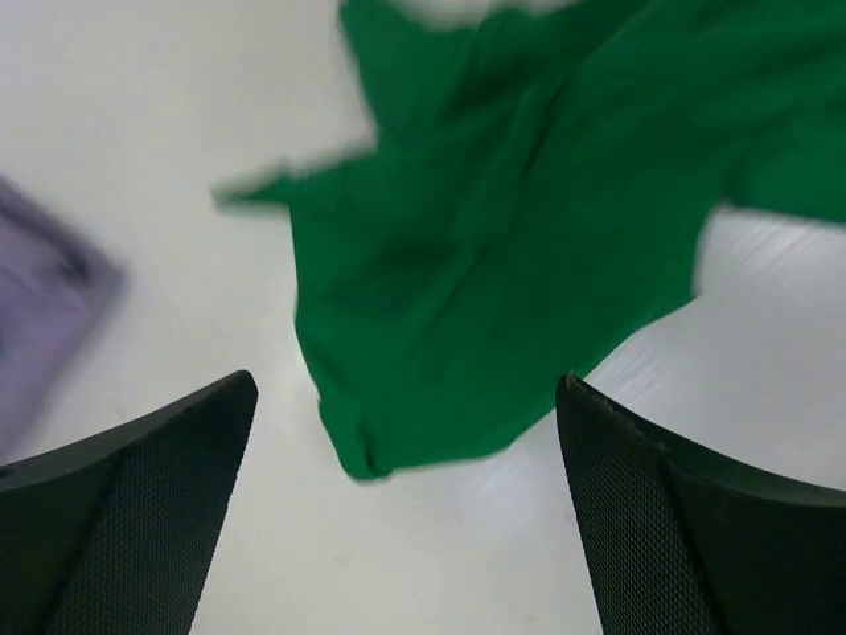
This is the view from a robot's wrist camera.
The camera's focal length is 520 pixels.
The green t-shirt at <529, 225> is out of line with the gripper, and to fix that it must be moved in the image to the left.
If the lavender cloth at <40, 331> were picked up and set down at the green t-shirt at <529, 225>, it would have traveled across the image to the right.
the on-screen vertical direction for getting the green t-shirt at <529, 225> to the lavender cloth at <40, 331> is down
